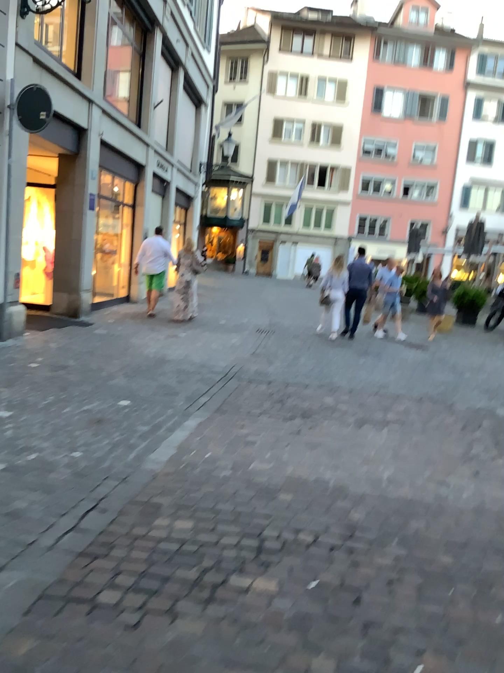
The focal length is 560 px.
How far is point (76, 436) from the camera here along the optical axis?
3.90 metres

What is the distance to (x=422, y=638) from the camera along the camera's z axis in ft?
6.68

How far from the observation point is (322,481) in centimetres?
352

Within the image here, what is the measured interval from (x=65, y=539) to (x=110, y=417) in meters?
1.87

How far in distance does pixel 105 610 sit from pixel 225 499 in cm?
114

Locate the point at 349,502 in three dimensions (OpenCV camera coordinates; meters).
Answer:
(0.57, 1.00, 3.23)

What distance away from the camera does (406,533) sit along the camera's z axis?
2.90 metres

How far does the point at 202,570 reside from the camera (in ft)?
7.79

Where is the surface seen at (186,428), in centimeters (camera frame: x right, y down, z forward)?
(-51, 78, 438)

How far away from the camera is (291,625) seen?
204 centimetres

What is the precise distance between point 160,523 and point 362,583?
40.3 inches

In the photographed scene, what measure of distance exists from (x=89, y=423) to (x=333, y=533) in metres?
2.18

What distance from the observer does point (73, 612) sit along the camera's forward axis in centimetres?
204

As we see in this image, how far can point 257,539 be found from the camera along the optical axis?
269 cm

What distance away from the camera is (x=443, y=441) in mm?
4691

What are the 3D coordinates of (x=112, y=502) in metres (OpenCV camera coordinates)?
(-0.74, 0.93, 2.99)
